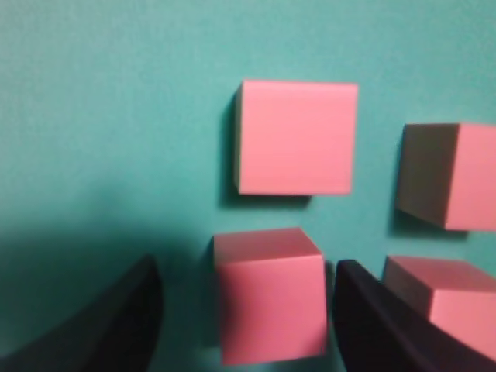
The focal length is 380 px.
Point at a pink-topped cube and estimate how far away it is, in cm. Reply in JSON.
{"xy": [269, 269], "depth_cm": 10.4}
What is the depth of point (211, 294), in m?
0.135
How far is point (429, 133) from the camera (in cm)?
11.8
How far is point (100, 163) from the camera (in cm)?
12.7
